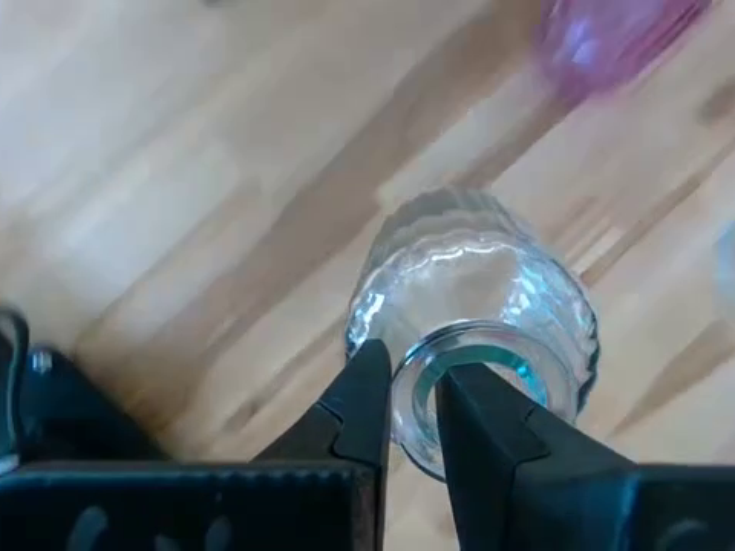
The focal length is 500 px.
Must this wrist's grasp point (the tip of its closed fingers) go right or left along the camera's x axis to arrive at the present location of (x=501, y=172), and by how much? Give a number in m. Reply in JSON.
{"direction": "right", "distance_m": 0.075}

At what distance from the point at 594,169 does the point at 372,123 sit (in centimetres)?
15.1

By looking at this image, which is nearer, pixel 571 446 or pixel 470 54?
pixel 571 446

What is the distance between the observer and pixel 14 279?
0.291m

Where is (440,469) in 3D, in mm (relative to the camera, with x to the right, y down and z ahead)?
(16, 42, 106)

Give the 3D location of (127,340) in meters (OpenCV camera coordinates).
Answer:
(-0.146, 0.040, 0.302)

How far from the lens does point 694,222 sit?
1.114 ft

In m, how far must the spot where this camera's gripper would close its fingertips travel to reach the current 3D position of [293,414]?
0.228

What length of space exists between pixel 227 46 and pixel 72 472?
305mm

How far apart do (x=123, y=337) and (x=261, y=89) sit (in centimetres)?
17.2

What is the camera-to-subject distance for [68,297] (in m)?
0.296

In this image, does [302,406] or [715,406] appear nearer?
[302,406]

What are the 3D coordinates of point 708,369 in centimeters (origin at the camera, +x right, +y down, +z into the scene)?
(24.6, 6.8, 35.1)

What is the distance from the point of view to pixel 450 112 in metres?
0.313

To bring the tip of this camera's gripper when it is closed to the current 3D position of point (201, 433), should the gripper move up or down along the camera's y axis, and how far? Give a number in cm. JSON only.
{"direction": "down", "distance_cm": 8.0}

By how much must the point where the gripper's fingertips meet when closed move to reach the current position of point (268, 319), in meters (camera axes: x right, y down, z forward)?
(-0.073, 0.007, 0.202)

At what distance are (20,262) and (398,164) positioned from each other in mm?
233

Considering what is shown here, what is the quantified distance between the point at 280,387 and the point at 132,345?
3.71 inches

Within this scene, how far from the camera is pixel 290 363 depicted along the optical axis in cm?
31.6

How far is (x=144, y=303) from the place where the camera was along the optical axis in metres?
0.302

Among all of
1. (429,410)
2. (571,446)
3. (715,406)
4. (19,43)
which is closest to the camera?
(571,446)

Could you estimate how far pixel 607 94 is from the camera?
0.321 meters

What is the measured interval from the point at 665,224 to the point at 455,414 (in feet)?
1.050

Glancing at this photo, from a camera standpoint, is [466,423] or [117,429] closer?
[466,423]

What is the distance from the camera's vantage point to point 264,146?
11.87 inches

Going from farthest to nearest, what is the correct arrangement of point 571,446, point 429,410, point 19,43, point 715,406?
point 715,406 > point 19,43 > point 429,410 > point 571,446

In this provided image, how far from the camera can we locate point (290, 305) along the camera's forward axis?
12.29 inches
